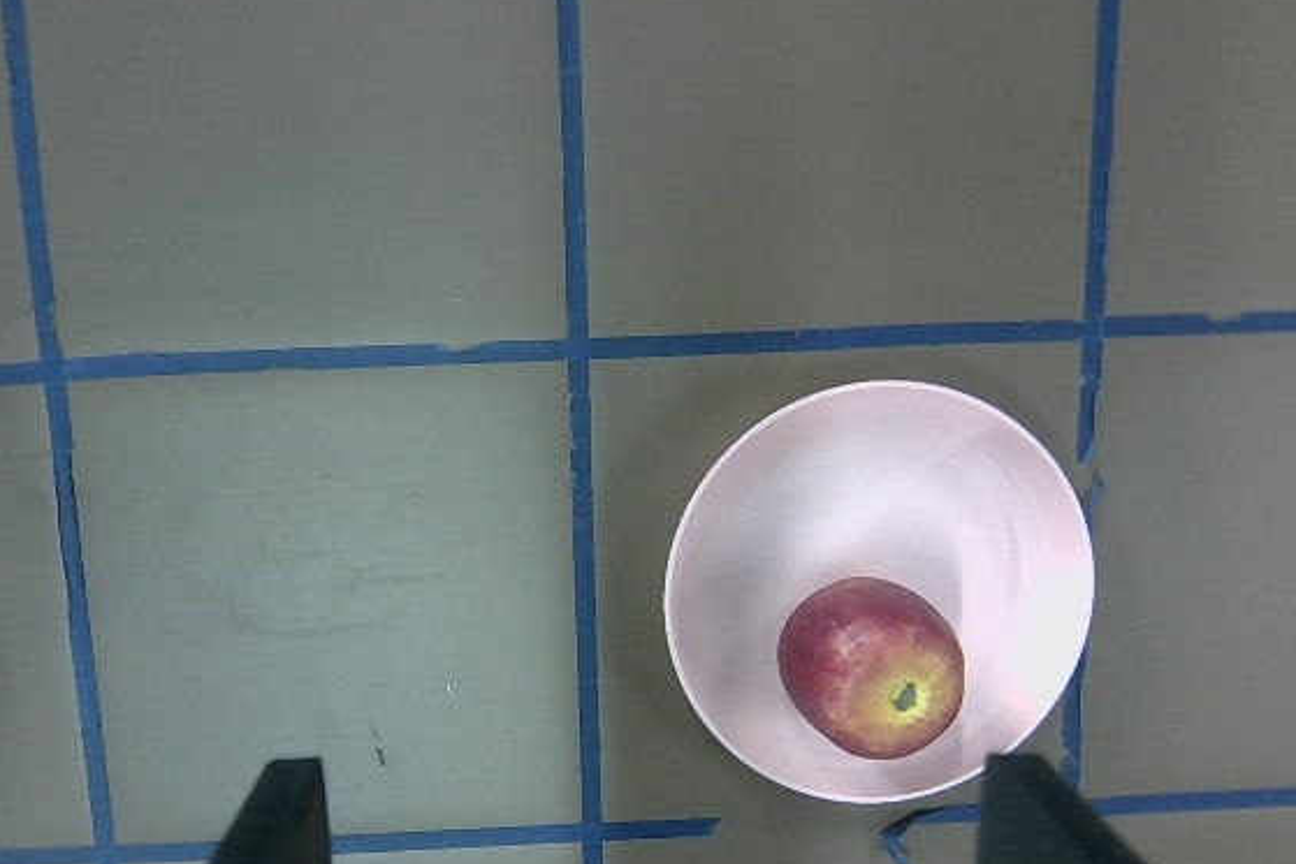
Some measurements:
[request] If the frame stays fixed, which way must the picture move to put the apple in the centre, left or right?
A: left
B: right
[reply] A
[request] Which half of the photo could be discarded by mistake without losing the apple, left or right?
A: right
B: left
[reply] B
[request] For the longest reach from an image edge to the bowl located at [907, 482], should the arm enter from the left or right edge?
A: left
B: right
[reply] A
